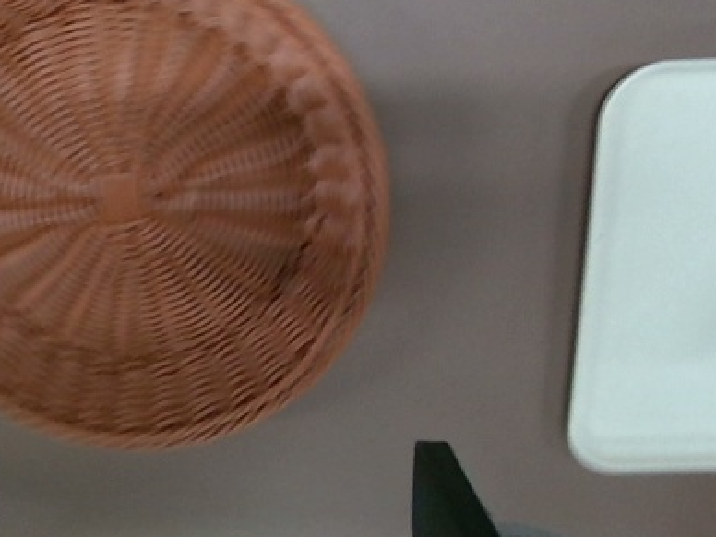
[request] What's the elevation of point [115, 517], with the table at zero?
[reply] It's 0.0cm up.
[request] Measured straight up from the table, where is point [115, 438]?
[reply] It's 5.3cm up.
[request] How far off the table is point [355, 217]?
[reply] It's 5.0cm up.
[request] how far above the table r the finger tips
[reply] The tips are 27.6cm up.
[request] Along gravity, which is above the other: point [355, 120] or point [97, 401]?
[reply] Point [355, 120] is higher.
